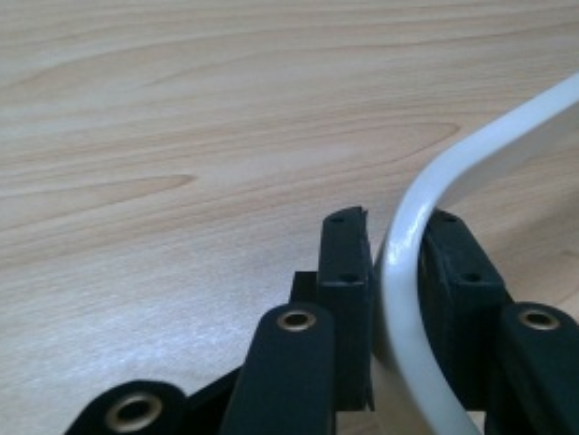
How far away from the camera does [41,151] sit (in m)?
0.162

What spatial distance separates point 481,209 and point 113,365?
0.120 meters

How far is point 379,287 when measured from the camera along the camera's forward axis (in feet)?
0.284

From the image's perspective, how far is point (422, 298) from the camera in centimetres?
9.1

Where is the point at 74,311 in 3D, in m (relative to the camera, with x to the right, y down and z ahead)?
(-0.057, 0.025, 0.132)

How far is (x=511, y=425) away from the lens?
6.4 cm

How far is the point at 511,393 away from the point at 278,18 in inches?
7.13

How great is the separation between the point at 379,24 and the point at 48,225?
0.499 feet

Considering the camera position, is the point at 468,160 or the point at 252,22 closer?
the point at 468,160

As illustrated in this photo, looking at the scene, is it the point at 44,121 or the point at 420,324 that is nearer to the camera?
the point at 420,324

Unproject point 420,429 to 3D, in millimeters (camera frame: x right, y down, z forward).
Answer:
(21, 35, 74)

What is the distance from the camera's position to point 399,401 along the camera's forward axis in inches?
3.10

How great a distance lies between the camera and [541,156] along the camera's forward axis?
165mm

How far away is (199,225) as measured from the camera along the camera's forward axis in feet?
0.484

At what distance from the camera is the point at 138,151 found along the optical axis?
16.2 cm

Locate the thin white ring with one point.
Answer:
[489, 145]

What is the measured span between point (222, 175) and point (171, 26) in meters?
0.080

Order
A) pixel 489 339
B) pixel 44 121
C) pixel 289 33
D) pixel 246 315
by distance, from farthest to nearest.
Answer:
pixel 289 33
pixel 44 121
pixel 246 315
pixel 489 339
